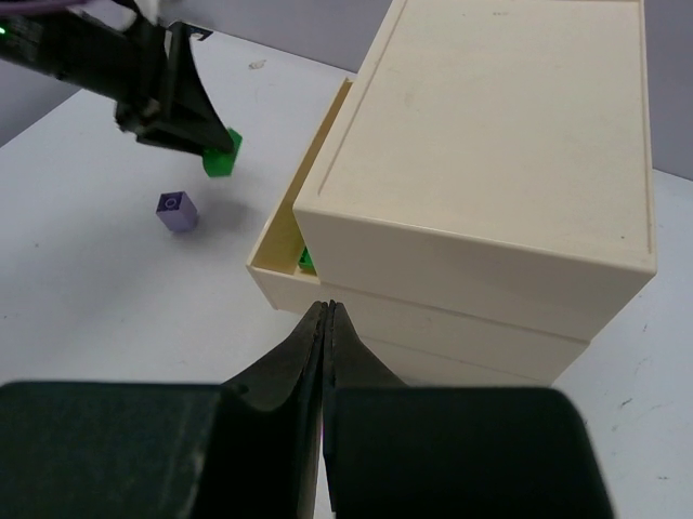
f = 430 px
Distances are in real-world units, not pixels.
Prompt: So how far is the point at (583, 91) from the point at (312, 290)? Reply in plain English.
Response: The point at (583, 91) and the point at (312, 290) sit about 8.3 inches from each other.

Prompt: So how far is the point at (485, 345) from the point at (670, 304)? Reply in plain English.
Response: The point at (485, 345) and the point at (670, 304) sit about 9.9 inches from each other.

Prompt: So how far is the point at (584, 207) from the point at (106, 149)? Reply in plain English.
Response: The point at (584, 207) and the point at (106, 149) sit about 26.8 inches from each other.

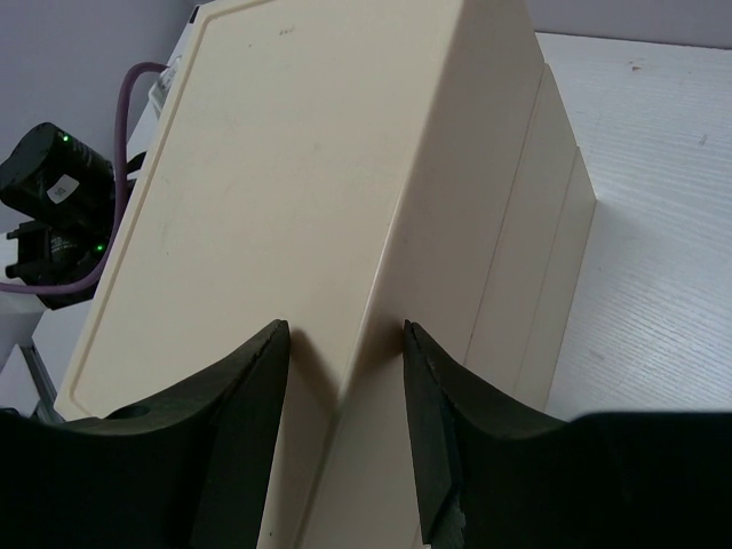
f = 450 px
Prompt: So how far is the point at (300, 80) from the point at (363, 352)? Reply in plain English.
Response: The point at (300, 80) and the point at (363, 352) sit about 4.5 inches from each other.

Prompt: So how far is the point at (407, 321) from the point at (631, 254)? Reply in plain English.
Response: The point at (407, 321) and the point at (631, 254) sit about 9.5 inches from each other.

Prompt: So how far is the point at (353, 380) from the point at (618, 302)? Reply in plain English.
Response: The point at (353, 380) and the point at (618, 302) sit about 10.0 inches from each other.

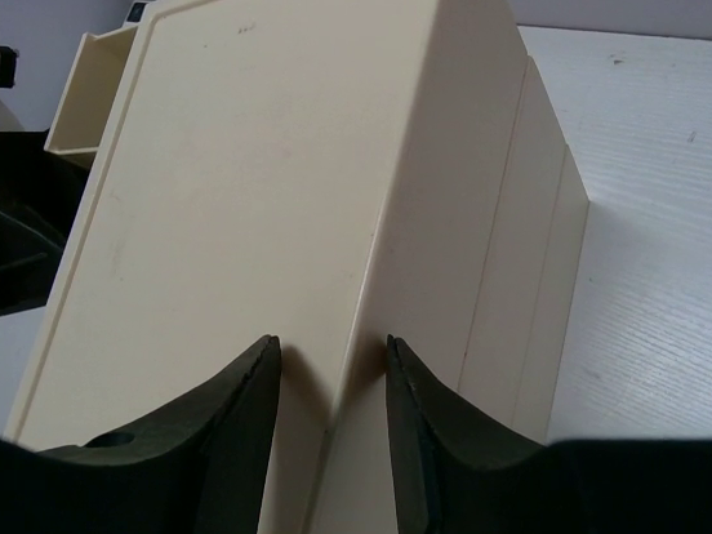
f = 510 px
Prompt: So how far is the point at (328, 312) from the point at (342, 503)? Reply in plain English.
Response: The point at (328, 312) and the point at (342, 503) sit about 2.1 inches from each other.

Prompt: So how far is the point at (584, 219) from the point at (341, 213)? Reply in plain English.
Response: The point at (584, 219) and the point at (341, 213) sit about 9.7 inches from each other.

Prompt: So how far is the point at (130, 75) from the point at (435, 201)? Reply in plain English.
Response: The point at (130, 75) and the point at (435, 201) sit about 6.7 inches from each other.

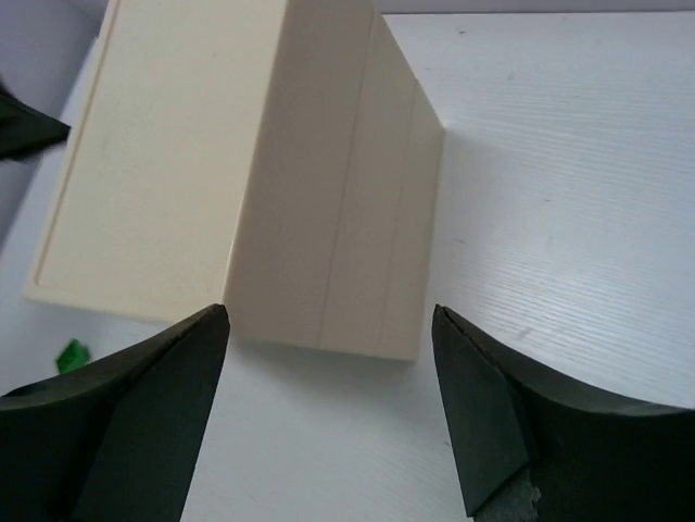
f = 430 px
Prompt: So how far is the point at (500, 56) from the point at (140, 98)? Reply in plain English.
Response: The point at (500, 56) and the point at (140, 98) sit about 12.9 inches from each other.

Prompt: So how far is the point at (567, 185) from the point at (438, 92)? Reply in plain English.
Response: The point at (567, 185) and the point at (438, 92) sit about 6.4 inches from each other.

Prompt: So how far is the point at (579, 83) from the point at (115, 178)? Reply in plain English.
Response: The point at (579, 83) and the point at (115, 178) sit about 14.7 inches from each other.

